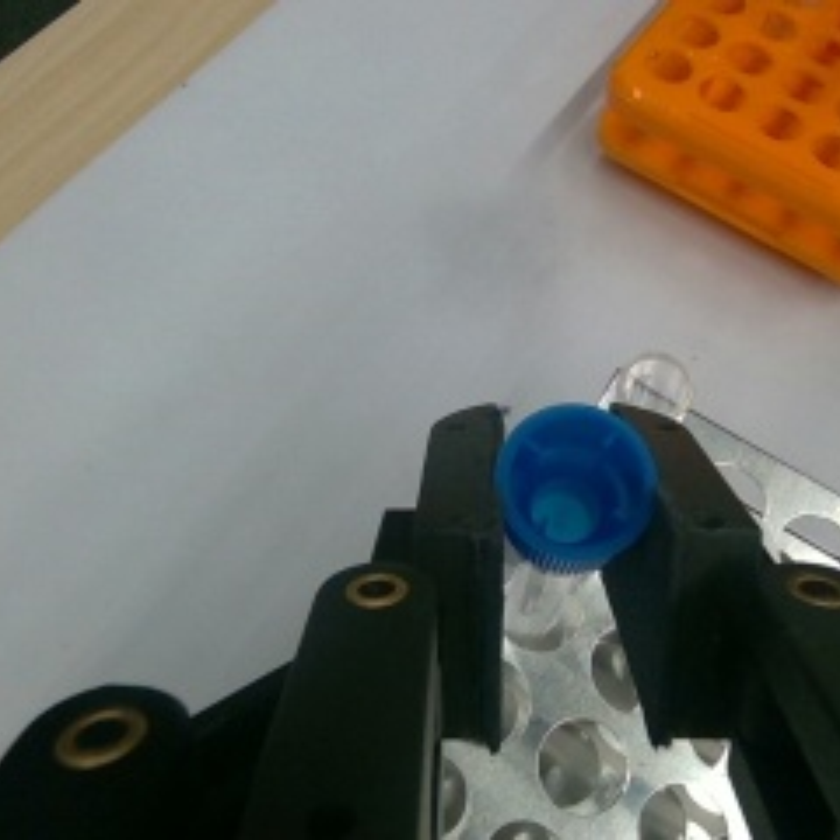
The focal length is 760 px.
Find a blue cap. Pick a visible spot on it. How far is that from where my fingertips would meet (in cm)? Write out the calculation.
Where the fingertips would meet: pixel (552, 463), depth ≈ 11.2 cm
Blue cap: pixel (575, 484), depth ≈ 9.3 cm
Forward = object depth - fingertip depth = 9.3 - 11.2 = -1.9 cm
Right of the fingertips ≈ 0.1 cm
Down from the fingertips ≈ 0.1 cm
Distance = sqrt(forward^2 + right^2 + down^2) = sqrt((-1.9)^2 + 0.1^2 + 0.1^2) = 1.9 cm
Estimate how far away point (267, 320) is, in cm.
28.0
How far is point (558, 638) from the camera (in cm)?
16.6
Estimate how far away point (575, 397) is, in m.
0.272
